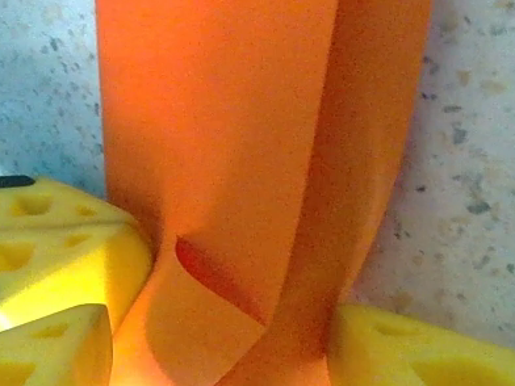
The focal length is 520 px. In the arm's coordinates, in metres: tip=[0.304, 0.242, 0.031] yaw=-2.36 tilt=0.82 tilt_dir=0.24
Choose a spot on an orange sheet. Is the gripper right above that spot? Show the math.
Orange sheet: pixel (256, 113)
Where the gripper would land: (257, 311)
Error right in the image: about 0.000 m
Error up in the image: about 0.038 m
Image right, in the arm's axes = (cos(yaw), sin(yaw)) = (cos(-2.36), sin(-2.36)) = (-0.710, -0.704)
Image up, in the arm's axes = (-sin(yaw), cos(yaw)) = (0.704, -0.710)
Move = error right * image right + error up * image up = 0.000 * (-0.710, -0.704) + 0.038 * (0.704, -0.710) = (0.027, -0.027) m
Target = tip + move = (0.304, 0.242) + (0.027, -0.027) = (0.331, 0.215) m
Length of the move = sqrt(0.027^2 + (-0.027)^2) = 0.038 m
Lined up (within 0.02 m)? 0.038 >= 0.02, so no
